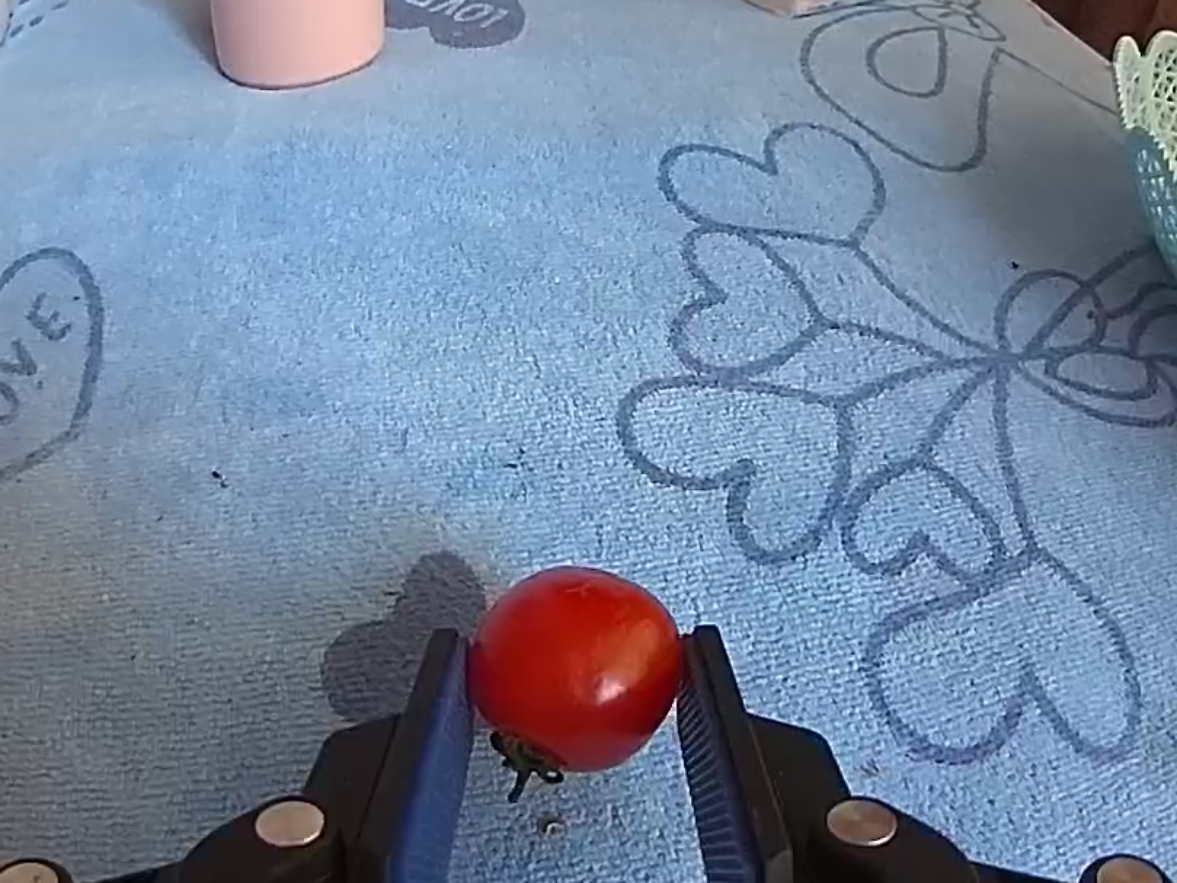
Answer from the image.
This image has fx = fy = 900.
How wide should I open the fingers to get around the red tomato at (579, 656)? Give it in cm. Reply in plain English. Somewhere near 2.7 centimetres.
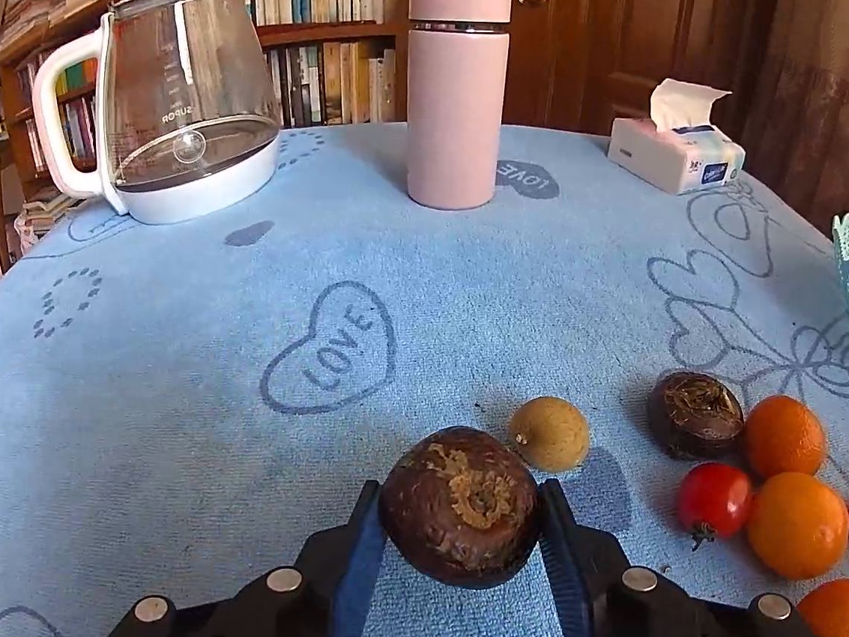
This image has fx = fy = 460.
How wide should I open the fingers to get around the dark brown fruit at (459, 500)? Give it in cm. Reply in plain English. Somewhere near 4.0 centimetres.
